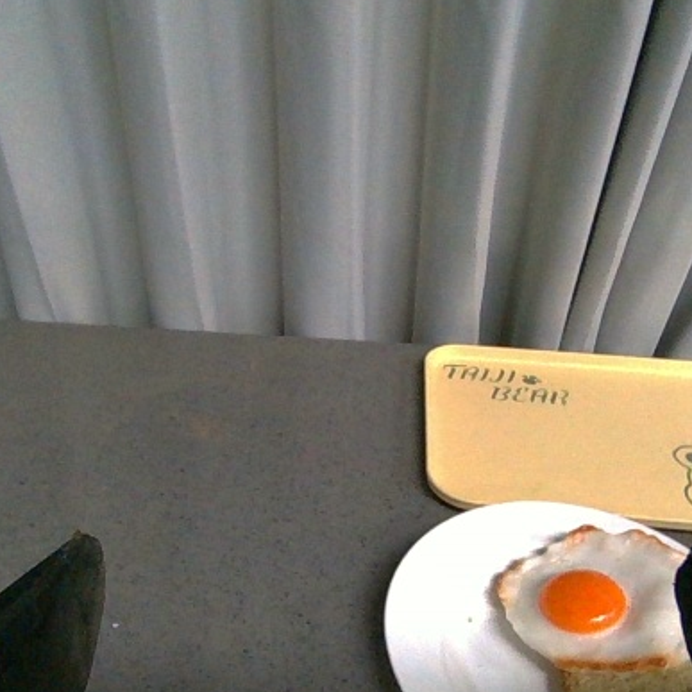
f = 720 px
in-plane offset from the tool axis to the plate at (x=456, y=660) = 63 millimetres to the right, 232 millimetres down
